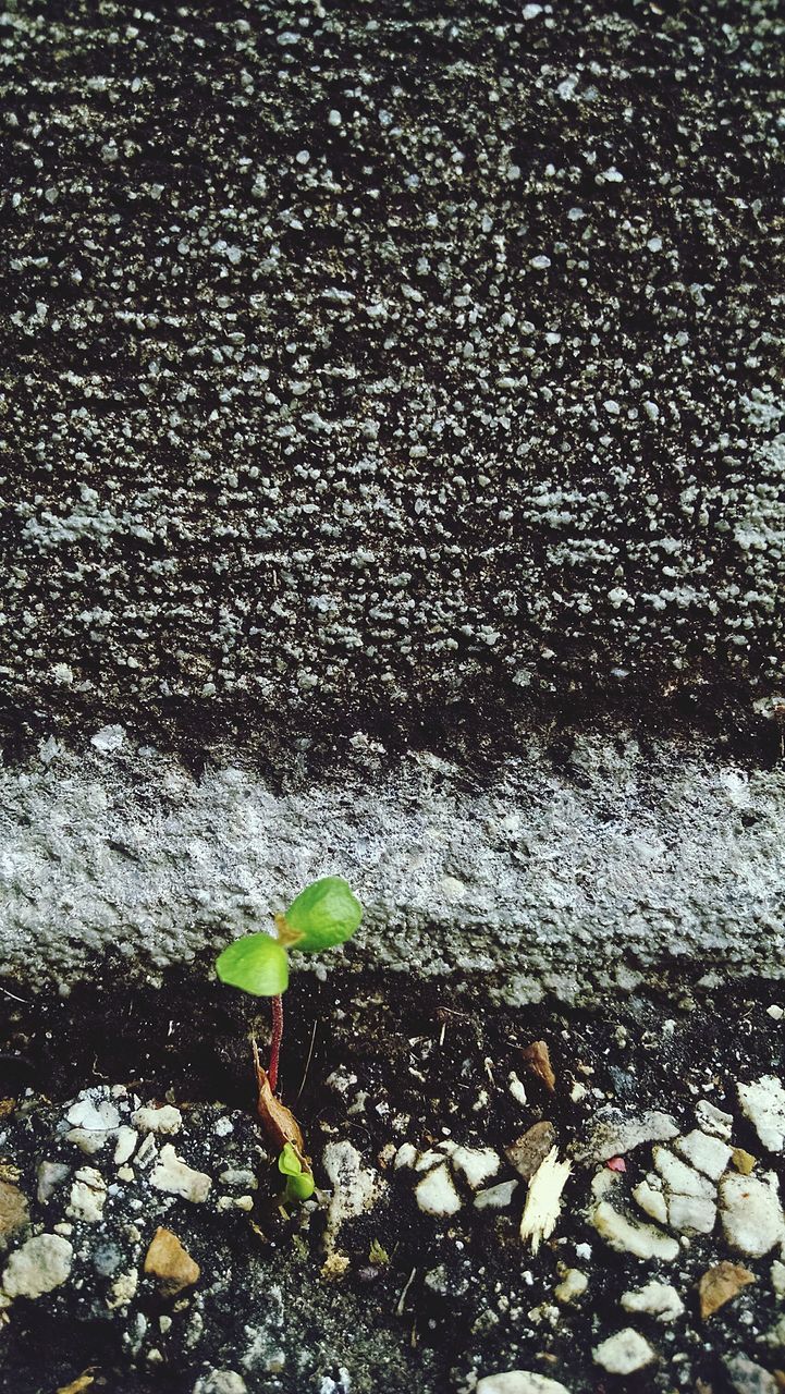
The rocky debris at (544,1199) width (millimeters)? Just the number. 5
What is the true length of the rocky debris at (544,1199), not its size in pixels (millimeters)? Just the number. 15
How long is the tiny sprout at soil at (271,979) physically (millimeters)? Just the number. 43
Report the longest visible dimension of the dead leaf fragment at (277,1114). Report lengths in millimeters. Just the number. 19
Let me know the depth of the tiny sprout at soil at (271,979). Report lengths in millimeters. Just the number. 147
